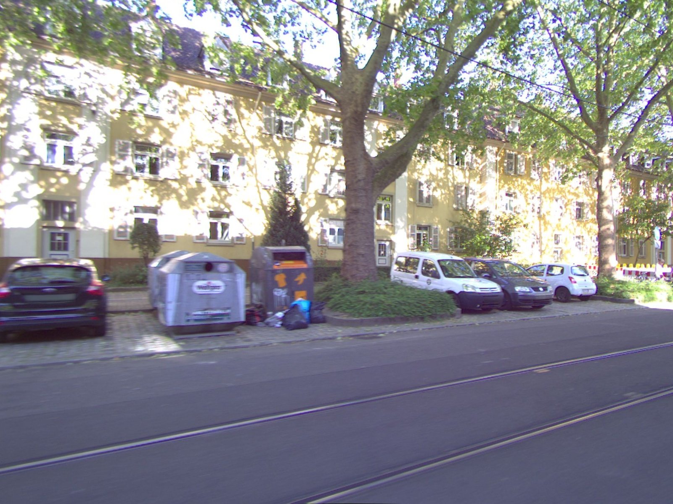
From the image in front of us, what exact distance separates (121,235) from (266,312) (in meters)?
12.9

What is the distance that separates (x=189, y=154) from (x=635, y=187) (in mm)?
42455

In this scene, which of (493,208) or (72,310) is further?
(493,208)

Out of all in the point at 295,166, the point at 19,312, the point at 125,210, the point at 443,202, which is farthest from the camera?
the point at 443,202

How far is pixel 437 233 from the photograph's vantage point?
2890 centimetres

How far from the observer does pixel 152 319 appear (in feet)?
33.0

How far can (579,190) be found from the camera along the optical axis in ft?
119

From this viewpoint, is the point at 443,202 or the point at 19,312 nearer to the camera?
the point at 19,312

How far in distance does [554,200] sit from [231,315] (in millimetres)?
33562

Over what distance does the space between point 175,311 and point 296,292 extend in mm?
3074

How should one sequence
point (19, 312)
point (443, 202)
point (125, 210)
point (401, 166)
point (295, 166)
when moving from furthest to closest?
point (443, 202)
point (295, 166)
point (125, 210)
point (401, 166)
point (19, 312)

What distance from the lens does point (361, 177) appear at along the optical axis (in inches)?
470

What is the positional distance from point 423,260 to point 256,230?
10517mm

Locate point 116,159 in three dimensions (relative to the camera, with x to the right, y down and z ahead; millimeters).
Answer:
(-10099, -4106, 19501)

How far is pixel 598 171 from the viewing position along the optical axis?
1861cm

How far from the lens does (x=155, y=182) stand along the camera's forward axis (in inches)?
800

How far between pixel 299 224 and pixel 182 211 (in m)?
5.85

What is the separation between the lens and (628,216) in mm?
36308

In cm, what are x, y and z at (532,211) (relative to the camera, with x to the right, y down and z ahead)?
(1584, -314, 3293)

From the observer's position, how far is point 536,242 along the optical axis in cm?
3328

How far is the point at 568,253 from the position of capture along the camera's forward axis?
116 ft

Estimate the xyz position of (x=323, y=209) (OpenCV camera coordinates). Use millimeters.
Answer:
(-753, -2405, 24599)

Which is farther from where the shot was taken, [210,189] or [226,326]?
[210,189]
